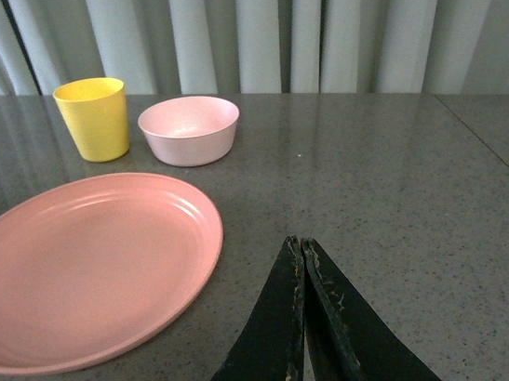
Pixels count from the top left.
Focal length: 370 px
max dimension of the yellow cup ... 10.3 cm
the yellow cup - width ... 6.5 cm
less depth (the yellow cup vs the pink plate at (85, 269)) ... The pink plate
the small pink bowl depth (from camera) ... 51.3 cm
